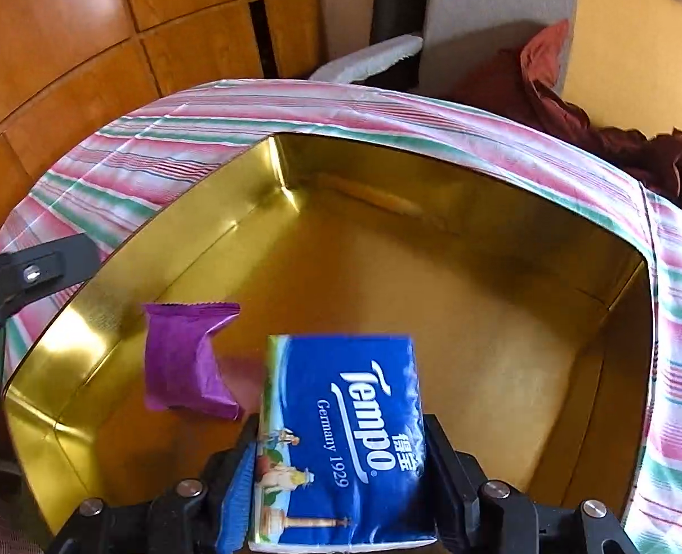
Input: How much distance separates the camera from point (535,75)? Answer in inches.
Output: 20.1
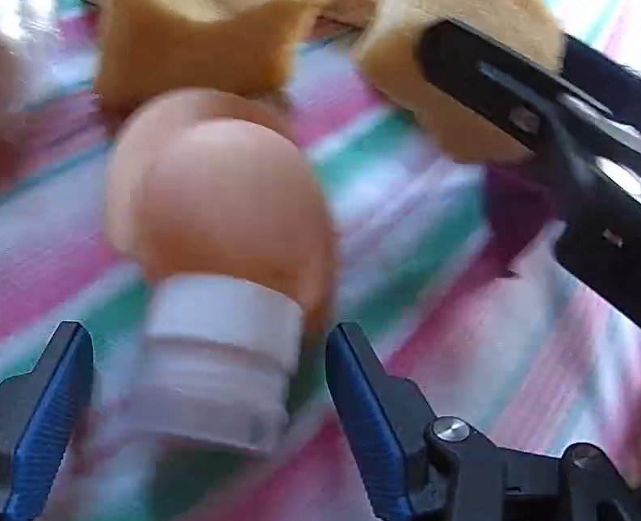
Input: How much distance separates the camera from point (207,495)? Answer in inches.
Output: 4.4
